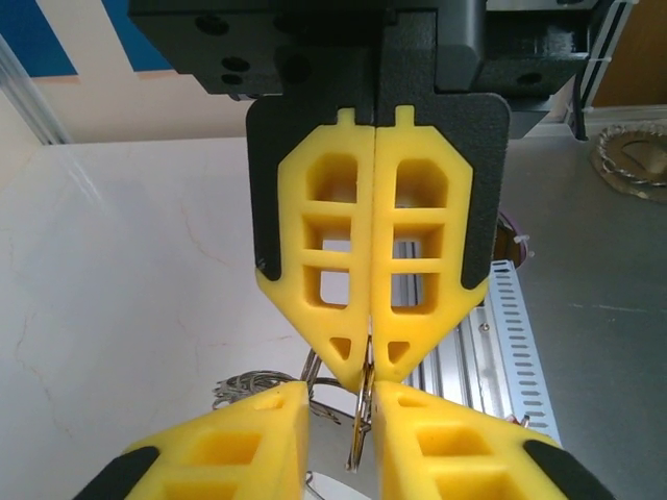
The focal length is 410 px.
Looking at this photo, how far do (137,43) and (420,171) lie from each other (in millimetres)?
792

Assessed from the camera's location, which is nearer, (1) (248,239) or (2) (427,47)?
(2) (427,47)

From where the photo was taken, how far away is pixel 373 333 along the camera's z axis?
0.092 m

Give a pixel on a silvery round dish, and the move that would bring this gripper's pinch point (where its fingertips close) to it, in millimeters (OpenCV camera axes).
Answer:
(636, 156), offset (480, -183, 552)

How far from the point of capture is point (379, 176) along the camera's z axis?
0.082 meters

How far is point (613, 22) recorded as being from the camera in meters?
0.598

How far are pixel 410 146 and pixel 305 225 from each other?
27mm

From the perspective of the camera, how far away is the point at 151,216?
0.670 m

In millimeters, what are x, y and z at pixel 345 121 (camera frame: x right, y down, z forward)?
(2, -25, 81)

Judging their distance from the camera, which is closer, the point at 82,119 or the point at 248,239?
the point at 248,239

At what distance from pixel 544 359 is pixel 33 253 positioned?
0.740 m

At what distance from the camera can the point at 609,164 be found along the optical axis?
2.083ft

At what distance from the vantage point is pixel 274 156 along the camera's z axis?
0.274ft

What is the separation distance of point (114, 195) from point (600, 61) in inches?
32.90

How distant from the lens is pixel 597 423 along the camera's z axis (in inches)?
16.03

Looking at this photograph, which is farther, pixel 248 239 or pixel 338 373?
pixel 248 239

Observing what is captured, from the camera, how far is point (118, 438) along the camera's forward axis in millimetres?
441

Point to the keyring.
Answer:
[362, 418]

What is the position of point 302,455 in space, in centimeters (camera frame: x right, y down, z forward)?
(-0.6, 4.2, 8.3)

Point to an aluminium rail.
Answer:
(490, 345)
